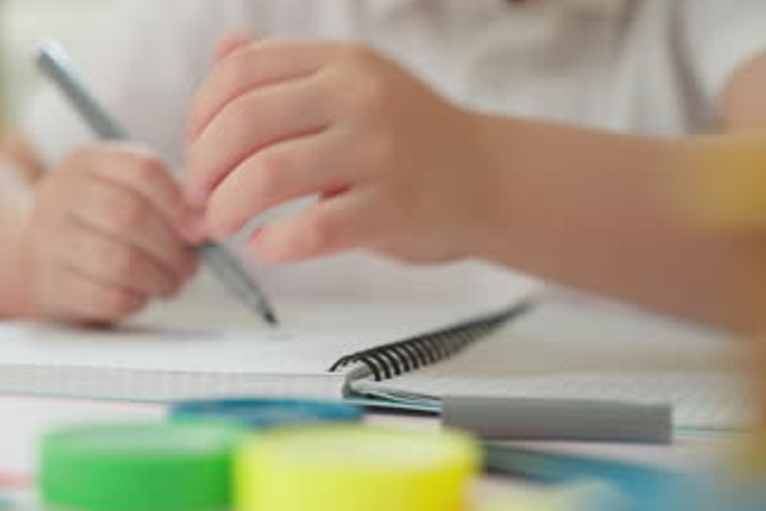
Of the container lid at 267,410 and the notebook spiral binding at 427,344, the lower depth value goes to the container lid.
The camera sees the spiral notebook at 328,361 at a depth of 59.6 centimeters.
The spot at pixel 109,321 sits 72.4 centimeters from the camera.
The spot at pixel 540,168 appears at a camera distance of 64.3 centimeters.
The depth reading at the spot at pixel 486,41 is 89.8 centimeters.
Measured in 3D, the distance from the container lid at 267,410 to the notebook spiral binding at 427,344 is 15.0 centimeters.
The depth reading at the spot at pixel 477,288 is 93.5 centimeters.
